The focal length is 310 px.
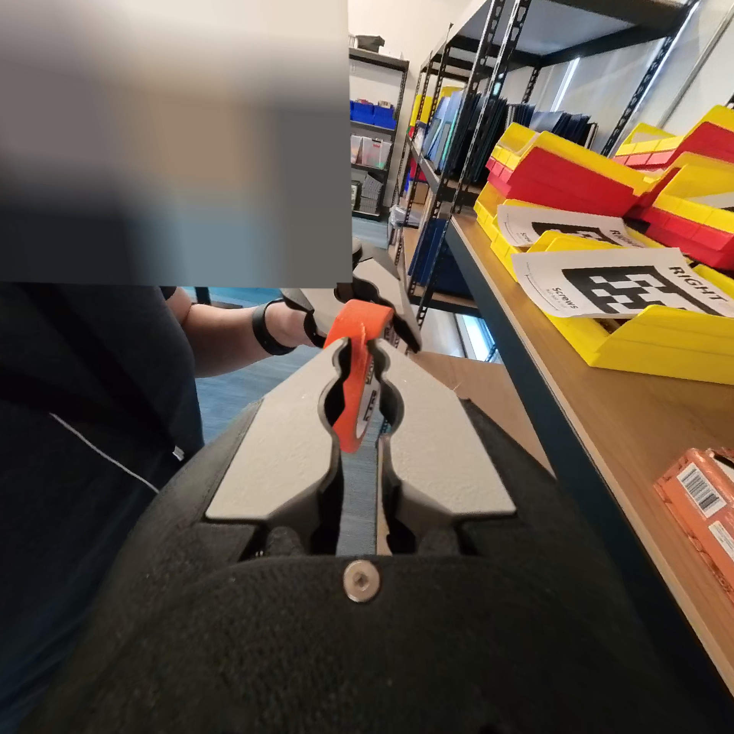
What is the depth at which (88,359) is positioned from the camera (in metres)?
0.20

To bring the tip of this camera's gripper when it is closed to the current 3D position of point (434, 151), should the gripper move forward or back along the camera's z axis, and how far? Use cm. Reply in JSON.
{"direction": "forward", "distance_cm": 156.7}

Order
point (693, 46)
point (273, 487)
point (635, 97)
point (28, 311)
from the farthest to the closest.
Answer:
point (635, 97)
point (693, 46)
point (28, 311)
point (273, 487)

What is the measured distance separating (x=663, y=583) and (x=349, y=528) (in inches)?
50.23

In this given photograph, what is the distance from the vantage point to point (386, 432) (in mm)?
1584

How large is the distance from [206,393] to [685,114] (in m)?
2.24

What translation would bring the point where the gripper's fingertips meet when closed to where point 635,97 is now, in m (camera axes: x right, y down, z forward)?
(0.948, -0.939, 0.934)

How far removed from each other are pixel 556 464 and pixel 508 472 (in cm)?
33.5

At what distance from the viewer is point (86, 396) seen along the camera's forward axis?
198mm

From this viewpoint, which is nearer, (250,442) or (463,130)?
(250,442)

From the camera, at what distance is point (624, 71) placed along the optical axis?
4.002 ft

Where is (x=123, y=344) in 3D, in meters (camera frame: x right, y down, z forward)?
(-0.180, -0.016, 0.227)

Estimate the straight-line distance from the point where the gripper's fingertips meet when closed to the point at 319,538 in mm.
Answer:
176

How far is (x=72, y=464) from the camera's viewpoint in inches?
7.26

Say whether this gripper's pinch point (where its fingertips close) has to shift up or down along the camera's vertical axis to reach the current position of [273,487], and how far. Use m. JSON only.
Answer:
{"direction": "down", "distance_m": 0.040}

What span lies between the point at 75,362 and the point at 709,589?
1.484ft

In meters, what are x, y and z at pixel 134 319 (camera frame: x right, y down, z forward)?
(-0.179, -0.037, 0.237)

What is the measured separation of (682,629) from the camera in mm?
205

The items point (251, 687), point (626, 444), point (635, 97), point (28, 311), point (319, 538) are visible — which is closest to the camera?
point (251, 687)

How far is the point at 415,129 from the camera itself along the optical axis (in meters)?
3.15

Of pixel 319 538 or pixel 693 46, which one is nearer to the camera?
pixel 319 538

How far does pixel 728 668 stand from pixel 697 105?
1.42 m

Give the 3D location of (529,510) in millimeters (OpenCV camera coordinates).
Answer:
(34, 30, 65)

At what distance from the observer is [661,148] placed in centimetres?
65.2

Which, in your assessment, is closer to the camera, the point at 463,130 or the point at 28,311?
the point at 28,311

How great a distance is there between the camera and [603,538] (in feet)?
0.89

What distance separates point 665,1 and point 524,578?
1720 millimetres
